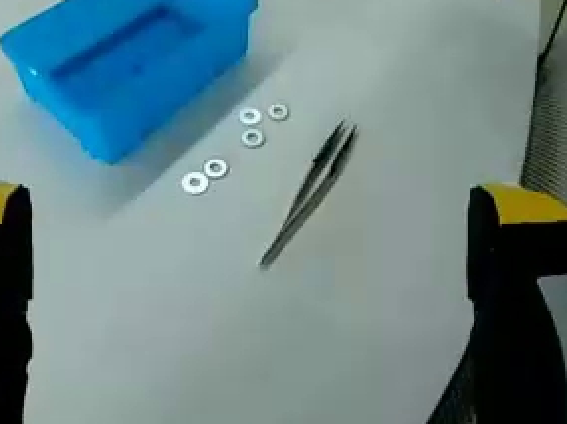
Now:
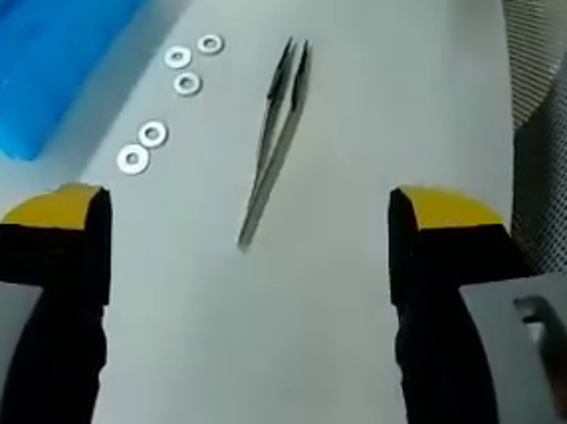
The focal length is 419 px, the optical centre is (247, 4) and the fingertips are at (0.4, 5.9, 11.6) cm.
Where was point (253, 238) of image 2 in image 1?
[273, 261]
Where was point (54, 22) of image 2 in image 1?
[156, 62]
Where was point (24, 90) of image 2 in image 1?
[121, 108]
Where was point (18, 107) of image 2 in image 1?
[114, 120]
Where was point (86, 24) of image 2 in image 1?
[184, 73]
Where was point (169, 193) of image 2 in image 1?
[217, 216]
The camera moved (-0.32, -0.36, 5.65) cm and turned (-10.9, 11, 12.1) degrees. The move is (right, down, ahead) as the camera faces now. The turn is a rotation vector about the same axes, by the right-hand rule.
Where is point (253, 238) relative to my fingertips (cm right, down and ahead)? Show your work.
Same point in image 1: (273, 261)
Lens distortion: too large to triangulate
Depth ≈ 16.2 cm
Right of the camera ≈ 0.2 cm
Down from the camera ≈ 10.2 cm
From the fingertips = (right, down, depth) − fingertips = (0.2, 10.2, 16.2) − (0.4, 5.9, 11.6) = (-0.2, 4.3, 4.6) cm
Is that point where the fingertips would close? no
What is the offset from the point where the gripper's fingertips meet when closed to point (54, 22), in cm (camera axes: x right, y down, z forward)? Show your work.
Same point in image 1: (156, 62)
Lens distortion: too large to triangulate
Depth ≈ 18.5 cm
Right of the camera ≈ -9.2 cm
Down from the camera ≈ 0.9 cm
From the fingertips = (right, down, depth) − fingertips = (-9.2, 0.9, 18.5) − (0.4, 5.9, 11.6) = (-9.6, -5.0, 6.9) cm
Is that point where the fingertips would close? no
